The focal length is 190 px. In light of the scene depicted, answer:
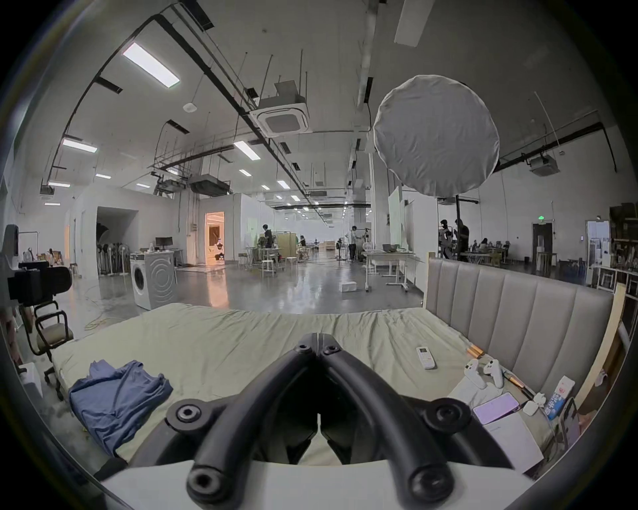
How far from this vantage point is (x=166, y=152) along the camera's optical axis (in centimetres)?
559.9

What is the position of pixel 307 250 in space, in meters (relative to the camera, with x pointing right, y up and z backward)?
(-0.471, 0.171, -7.559)

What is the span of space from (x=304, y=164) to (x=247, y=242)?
14.843ft

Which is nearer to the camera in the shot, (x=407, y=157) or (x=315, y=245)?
(x=407, y=157)

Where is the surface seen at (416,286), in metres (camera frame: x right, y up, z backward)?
(1.863, -0.599, -3.279)

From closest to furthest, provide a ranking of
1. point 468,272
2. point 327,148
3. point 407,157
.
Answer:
point 468,272 < point 407,157 < point 327,148

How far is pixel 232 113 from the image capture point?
446.2 cm

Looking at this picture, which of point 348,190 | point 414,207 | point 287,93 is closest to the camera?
point 414,207

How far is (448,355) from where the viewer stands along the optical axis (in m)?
0.57

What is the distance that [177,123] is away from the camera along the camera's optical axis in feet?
13.91

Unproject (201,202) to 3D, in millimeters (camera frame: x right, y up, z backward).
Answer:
(-5254, 2370, -7160)

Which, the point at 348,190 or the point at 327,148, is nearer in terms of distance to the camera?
the point at 327,148

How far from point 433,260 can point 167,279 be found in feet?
10.81

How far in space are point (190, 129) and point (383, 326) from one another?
26.542ft

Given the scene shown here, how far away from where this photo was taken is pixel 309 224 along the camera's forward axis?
26.143ft

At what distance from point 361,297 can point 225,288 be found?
2.91m

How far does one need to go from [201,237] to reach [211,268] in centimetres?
178.2

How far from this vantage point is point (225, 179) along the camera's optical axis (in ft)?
23.30

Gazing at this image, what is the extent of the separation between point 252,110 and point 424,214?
3.55 metres

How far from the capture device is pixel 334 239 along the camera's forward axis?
7.89 m

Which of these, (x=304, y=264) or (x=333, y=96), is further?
(x=304, y=264)

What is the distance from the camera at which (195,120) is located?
4402 mm

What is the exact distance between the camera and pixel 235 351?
2.279ft
